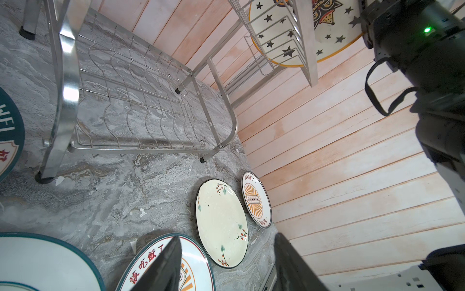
Which is the closer of the cream floral plate at column 220, row 215 and the lettered plate at column 196, row 275 to the gripper's fingertips?
Answer:
lettered plate
The cream floral plate at column 220, row 215 is fixed in place; which horizontal direction should the dish rack at column 121, row 111 be shifted to reach it?
Answer:
right
gripper goes 15 centimetres forward, fingertips past the dish rack at column 121, row 111? Write 1 for yes and 0 for no.
Answer:
0
